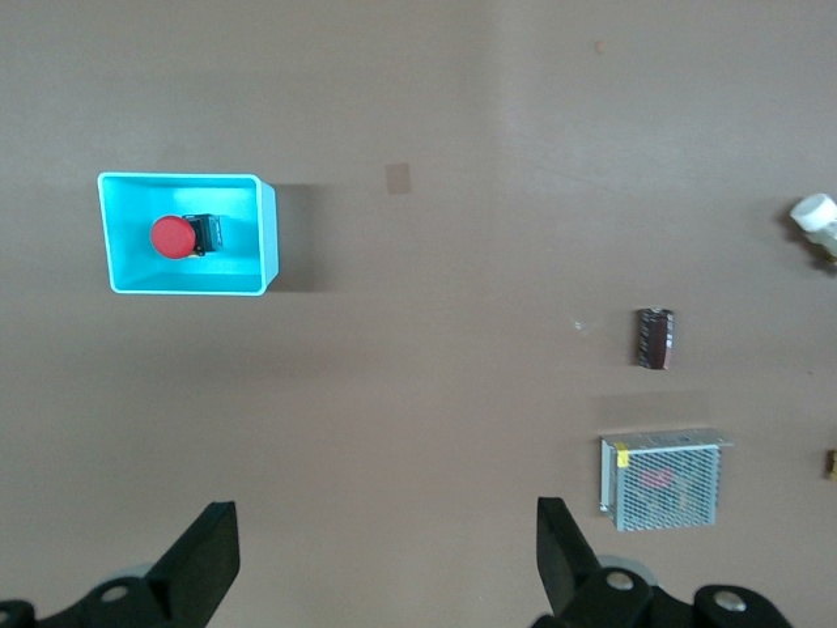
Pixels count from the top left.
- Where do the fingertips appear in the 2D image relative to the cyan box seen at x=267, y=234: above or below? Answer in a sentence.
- The fingertips appear below the cyan box seen at x=267, y=234 in the 2D image.
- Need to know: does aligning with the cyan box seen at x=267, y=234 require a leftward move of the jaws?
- yep
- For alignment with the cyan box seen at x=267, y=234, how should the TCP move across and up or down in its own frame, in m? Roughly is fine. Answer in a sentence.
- To line the gripper up with the cyan box seen at x=267, y=234 in its own frame, it should move 0.13 metres left and 0.11 metres up.
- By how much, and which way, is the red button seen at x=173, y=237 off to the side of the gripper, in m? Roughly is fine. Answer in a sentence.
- Measured sideways from the fingers, the position of the red button seen at x=173, y=237 is 0.21 metres left.
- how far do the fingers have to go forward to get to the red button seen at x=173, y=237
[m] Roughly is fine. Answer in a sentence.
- In the gripper's forward direction, the gap from the tips to the red button seen at x=173, y=237 measures 0.29 metres.
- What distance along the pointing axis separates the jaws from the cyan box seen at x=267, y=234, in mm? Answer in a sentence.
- The approach depth from the fingertips to the cyan box seen at x=267, y=234 is about 318 millimetres.
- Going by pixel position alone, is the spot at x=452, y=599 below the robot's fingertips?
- Yep.
